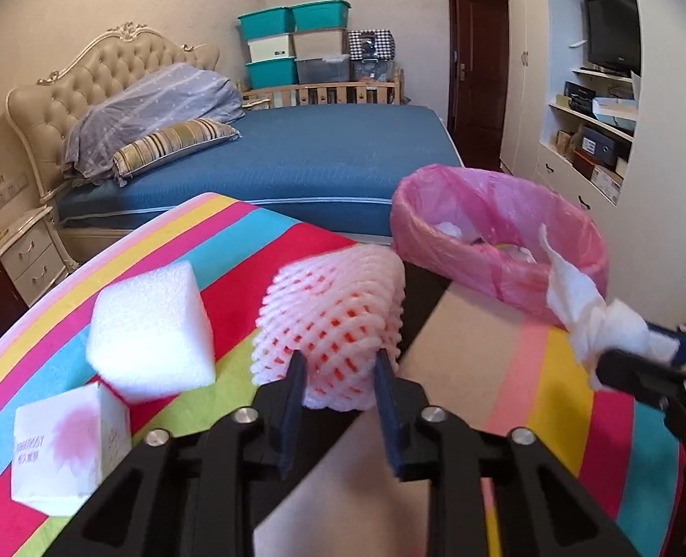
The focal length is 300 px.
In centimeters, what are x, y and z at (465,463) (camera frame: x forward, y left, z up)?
(5.7, -2.9, -4.4)

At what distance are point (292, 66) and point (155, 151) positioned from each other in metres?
2.33

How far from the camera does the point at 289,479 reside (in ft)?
0.38

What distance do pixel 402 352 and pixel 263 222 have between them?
0.647ft

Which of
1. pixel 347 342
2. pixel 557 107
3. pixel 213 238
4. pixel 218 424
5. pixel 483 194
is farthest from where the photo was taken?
pixel 557 107

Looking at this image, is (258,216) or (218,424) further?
(258,216)

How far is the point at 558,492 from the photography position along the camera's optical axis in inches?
1.69

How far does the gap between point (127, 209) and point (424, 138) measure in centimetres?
117.8

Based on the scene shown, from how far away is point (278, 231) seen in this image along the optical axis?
279 millimetres

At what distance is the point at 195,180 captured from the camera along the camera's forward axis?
2.685 feet

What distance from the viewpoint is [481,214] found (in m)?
0.36

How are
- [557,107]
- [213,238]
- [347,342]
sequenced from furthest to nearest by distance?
1. [557,107]
2. [213,238]
3. [347,342]

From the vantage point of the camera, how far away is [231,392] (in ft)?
0.50

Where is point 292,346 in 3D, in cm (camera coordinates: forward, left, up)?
(12.6, 2.2, -2.9)

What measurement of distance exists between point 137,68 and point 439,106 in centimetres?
323.3

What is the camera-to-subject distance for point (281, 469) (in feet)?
0.21

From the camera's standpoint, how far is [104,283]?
0.765ft

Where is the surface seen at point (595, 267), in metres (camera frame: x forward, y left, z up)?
(0.177, -0.204, 0.011)

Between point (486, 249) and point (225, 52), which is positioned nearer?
point (486, 249)

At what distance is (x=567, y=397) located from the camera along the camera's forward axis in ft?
0.43

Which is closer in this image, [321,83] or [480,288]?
[480,288]

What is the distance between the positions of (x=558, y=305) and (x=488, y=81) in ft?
11.96

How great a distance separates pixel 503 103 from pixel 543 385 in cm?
370.2
